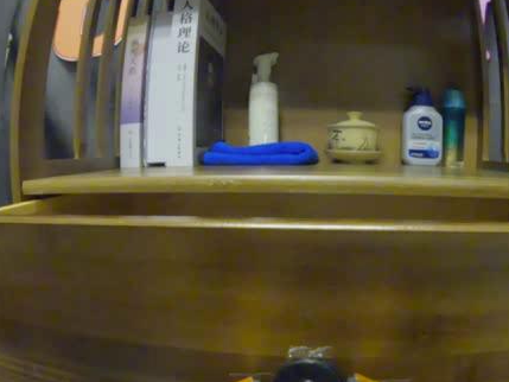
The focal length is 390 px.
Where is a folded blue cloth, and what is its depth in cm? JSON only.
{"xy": [259, 153], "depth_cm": 46.2}
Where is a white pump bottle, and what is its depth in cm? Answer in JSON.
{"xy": [263, 103], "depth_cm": 53.5}
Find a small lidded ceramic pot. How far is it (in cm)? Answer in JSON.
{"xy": [354, 138], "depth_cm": 52.0}
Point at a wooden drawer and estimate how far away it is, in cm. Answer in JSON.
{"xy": [317, 295], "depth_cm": 14.0}
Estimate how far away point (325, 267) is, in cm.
13.7
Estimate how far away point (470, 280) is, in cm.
13.9
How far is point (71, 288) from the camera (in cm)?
14.3
